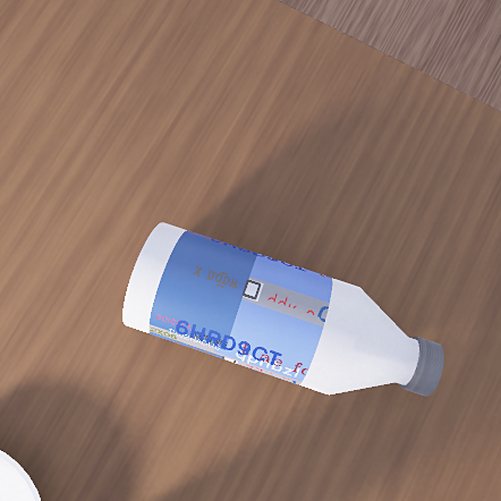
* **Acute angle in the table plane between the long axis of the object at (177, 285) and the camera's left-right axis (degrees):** 18
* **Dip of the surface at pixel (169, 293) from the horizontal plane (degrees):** 11
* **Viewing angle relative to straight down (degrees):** 7
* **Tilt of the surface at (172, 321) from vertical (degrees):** 51
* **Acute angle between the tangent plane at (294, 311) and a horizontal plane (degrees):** 10
